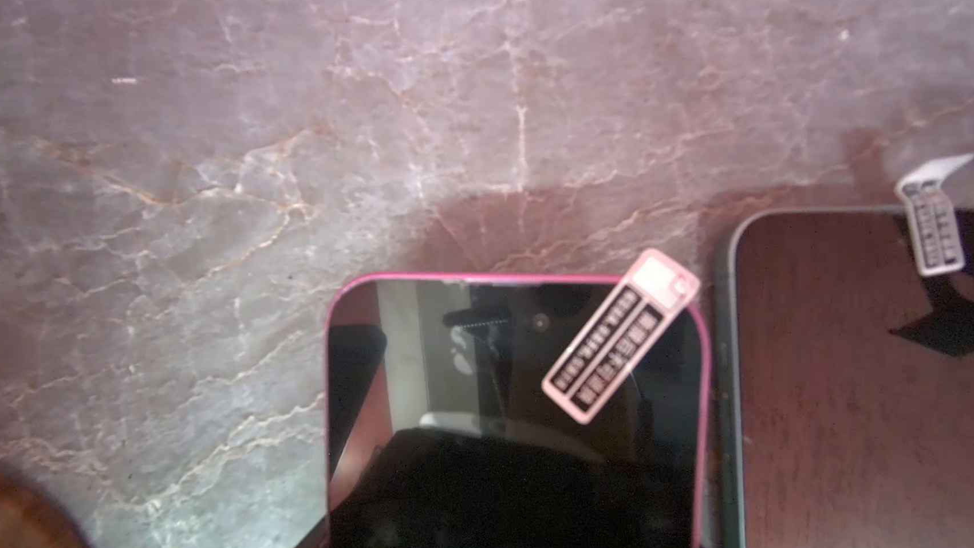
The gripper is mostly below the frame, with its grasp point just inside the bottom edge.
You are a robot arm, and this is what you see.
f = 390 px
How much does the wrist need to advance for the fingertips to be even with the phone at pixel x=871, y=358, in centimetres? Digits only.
1.7
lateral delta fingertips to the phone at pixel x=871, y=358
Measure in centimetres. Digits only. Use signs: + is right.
+9.4
